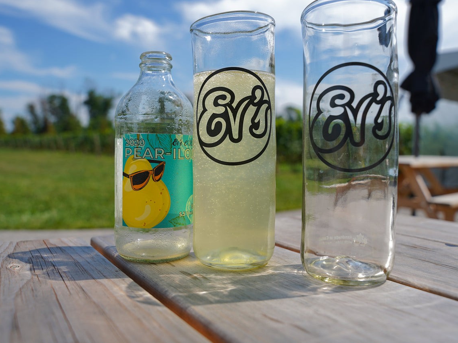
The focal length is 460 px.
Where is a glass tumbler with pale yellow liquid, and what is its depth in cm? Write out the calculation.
Pixel: (234, 139)
Edge pixels: (234, 13), (234, 268)
Span in pixels = 268 − 13 = 255 px
Actual span ≈ 18.0 cm
Distance = focal length × actual span ÷ span in pixels = 460 × 18.0 ÷ 255 = 32.5 cm
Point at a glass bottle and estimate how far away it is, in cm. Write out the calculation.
Pixel: (154, 166)
Edge pixels: (153, 260), (154, 51)
Span in pixels = √((154 − 153)² + (260 − 51)²) = 209 px
Actual span ≈ 15.9 cm
Distance = focal length × actual span ÷ span in pixels = 460 × 15.9 ÷ 209 = 35.0 cm
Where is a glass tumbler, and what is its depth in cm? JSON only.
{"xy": [349, 137], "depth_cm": 28.7}
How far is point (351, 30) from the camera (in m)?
0.29
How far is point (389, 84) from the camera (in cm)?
29.0
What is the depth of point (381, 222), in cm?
28.7
